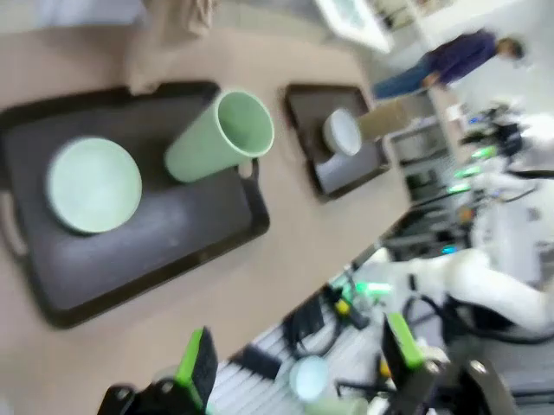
Input: How much further away from here is the surface at (370,285) than the surface at (232,399)?
Output: 14.5in
Input: Is the surface at (150,170) further back in the scene than the surface at (226,180)?
Output: no
Input: Please tell me the depth of the surface at (17,249) as seen from the camera.
Output: 11.3in
Input: Along the viewing direction, how far away is the surface at (40,343)?
Output: 11.4in
Input: What's the distance to the surface at (31,78) from the camera position?
Output: 12.5in
